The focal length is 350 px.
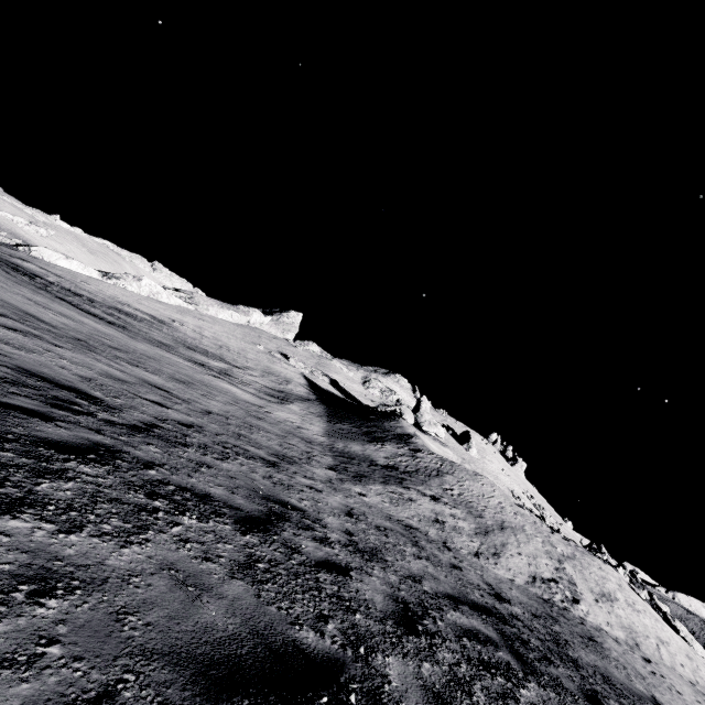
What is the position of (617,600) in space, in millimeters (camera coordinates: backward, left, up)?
(-14523, -10915, -10234)

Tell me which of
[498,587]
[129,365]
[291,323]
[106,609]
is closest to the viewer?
[106,609]

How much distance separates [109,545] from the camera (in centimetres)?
248

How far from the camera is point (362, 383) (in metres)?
50.2

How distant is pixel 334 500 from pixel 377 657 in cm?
566

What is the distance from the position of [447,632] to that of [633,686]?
6.24 metres

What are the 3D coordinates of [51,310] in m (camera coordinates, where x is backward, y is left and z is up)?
(-11.56, 9.88, 1.39)

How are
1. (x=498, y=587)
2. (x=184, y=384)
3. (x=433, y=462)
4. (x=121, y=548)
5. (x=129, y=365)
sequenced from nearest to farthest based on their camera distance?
(x=121, y=548), (x=498, y=587), (x=129, y=365), (x=184, y=384), (x=433, y=462)

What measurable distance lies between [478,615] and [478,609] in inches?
17.0

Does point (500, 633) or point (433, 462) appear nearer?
point (500, 633)

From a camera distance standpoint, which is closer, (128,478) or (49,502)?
(49,502)

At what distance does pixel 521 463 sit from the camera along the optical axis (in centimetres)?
7188

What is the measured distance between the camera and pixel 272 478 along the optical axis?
7.39 m

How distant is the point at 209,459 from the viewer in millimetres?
6320

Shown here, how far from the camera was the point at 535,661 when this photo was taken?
5184 millimetres

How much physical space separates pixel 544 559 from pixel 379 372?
151ft

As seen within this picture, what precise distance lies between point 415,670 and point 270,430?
10.3 metres

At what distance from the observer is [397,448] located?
63.4 ft

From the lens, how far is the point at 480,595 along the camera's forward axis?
7.50 m

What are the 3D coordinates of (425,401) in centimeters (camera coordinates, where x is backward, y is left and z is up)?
(-3531, -734, -491)

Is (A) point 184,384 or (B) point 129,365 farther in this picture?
(A) point 184,384

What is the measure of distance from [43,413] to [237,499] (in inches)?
104

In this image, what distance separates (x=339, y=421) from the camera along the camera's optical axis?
73.9ft
